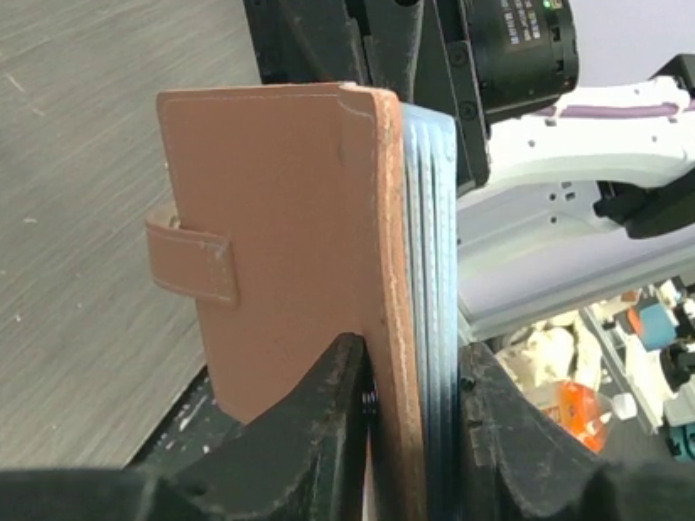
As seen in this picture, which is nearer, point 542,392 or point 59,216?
point 59,216

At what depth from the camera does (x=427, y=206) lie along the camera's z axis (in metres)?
0.116

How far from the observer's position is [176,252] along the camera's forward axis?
183mm

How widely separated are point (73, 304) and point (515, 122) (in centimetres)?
34.9

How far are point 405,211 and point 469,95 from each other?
0.146 m

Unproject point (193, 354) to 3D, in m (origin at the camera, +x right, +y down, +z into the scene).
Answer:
(-0.128, 0.080, 0.632)

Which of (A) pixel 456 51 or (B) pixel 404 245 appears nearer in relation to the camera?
(B) pixel 404 245

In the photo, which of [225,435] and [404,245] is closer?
[404,245]

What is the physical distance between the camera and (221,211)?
0.546 ft

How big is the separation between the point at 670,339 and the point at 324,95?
5.354ft

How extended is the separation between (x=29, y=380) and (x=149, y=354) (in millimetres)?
102

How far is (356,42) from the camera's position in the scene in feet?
0.696

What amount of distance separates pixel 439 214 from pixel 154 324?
0.522 m

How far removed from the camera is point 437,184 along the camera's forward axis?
4.63 inches

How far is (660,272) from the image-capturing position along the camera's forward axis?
0.931m

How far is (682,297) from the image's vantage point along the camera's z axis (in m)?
1.473

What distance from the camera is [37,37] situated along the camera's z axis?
616 mm

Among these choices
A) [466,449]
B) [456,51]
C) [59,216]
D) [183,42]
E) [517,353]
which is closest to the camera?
[466,449]

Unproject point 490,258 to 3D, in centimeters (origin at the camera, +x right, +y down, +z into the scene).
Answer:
(12.0, -0.2, 60.4)

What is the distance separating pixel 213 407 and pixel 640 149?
1.307ft

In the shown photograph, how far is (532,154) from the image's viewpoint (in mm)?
411

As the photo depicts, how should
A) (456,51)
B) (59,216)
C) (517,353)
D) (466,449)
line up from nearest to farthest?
(466,449)
(456,51)
(59,216)
(517,353)

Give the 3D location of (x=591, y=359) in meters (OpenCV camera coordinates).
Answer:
(0.390, 0.159, 1.133)
